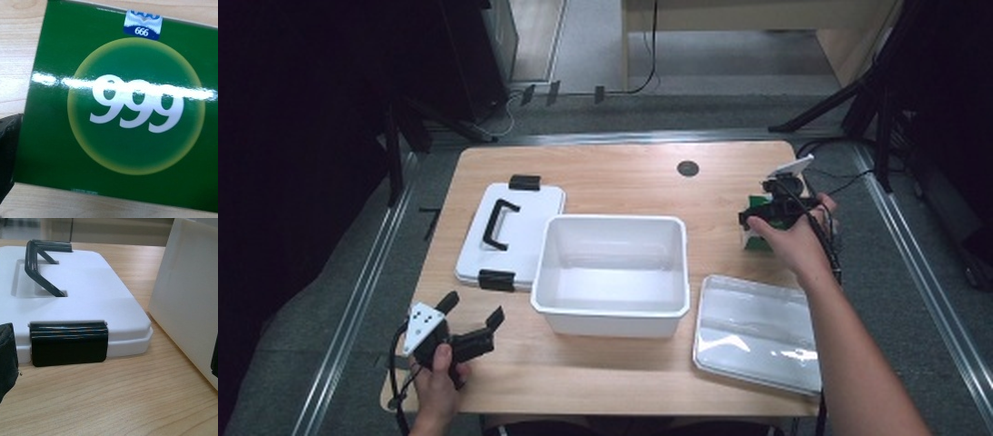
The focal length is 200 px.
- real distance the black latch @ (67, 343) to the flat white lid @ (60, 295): 68mm
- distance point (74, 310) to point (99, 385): 76mm
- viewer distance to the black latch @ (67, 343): 166mm
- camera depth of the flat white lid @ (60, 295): 210mm
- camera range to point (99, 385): 163mm
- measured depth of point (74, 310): 193mm
